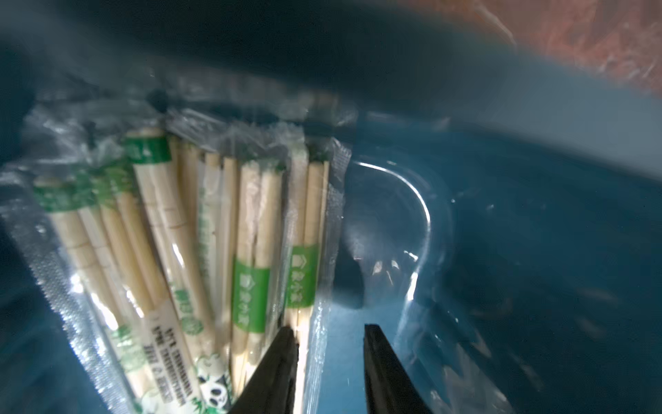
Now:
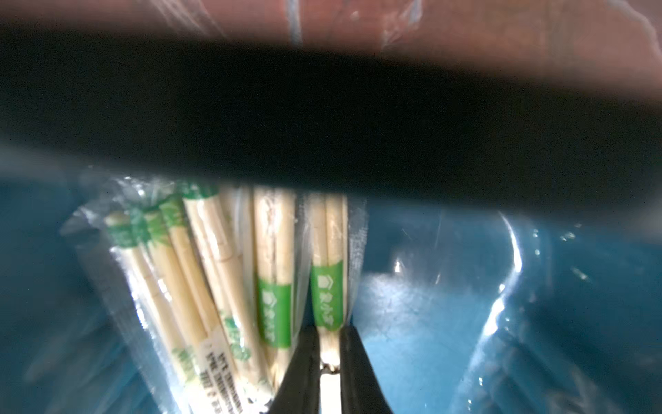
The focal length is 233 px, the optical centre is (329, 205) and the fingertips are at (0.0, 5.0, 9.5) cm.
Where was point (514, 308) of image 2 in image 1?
[428, 273]
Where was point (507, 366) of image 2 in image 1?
[425, 325]
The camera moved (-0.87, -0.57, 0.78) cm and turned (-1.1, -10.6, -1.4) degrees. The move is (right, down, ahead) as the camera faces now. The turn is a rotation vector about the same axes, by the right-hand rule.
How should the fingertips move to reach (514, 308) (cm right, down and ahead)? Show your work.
In image 1: (428, 273)
Lens distortion: small
With the camera's turn undone = (428, 273) rotated by (1.1, 10.6, 1.4) degrees = (481, 278)
Disparity in x = 481 - 514 = -33 px
Pixels from centre = 481 - 329 = 152 px
Depth = (focal length * move right - pixels from centre * move ahead) / disparity = (233 * (-0.87) - 152 * 0.78) / (-33) = (-202.71 - 118.56) / (-33) = -321.27 / (-33) = 9.7 cm
Right of the camera ~ 7.8 cm
Down from the camera ~ 4.0 cm
Offset = (right, down, depth) - fingertips = (7.8, 4.0, 9.7) - (0.0, 5.0, 9.5) = (7.8, -1.0, 0.2) cm
Would closing now pinch that exact spot? no
